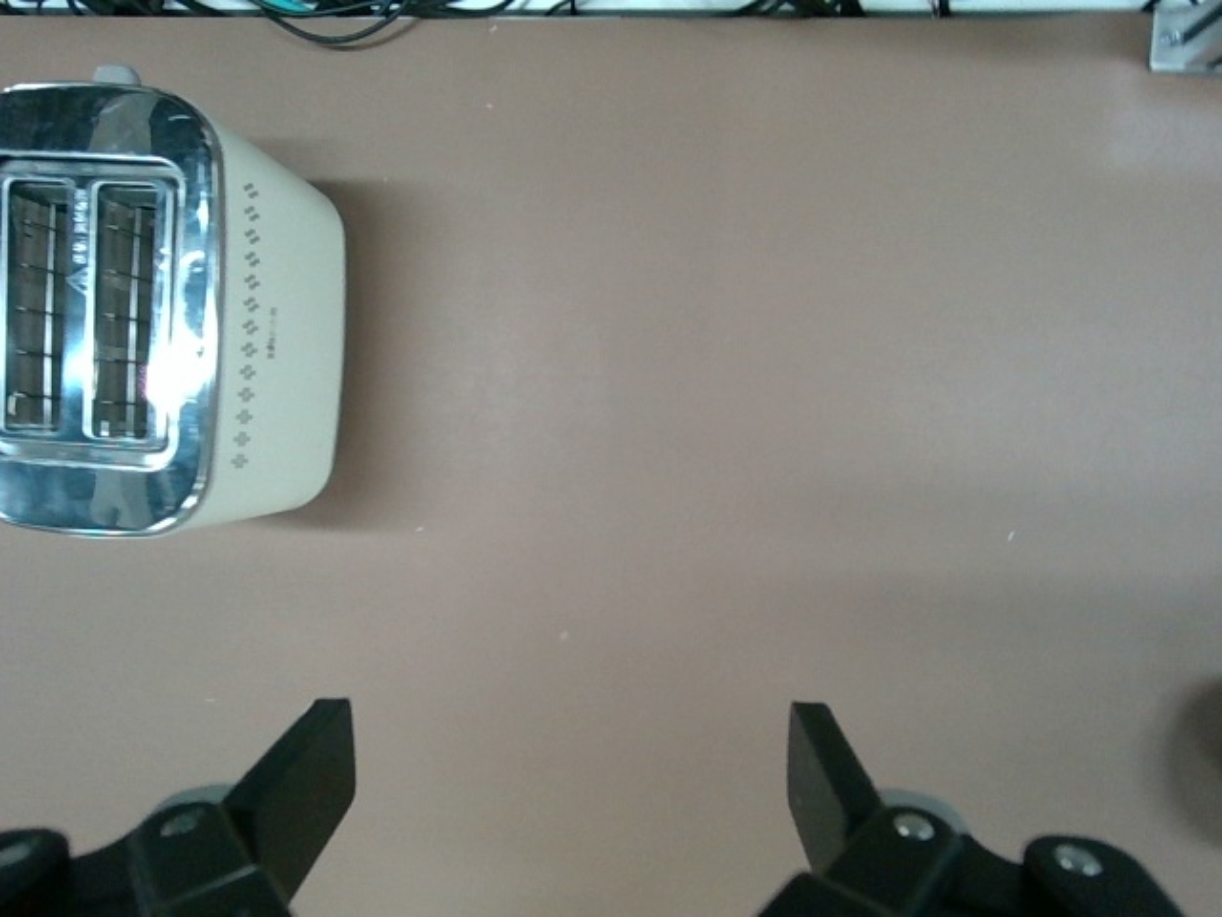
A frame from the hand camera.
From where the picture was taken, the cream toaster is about 40 centimeters away.
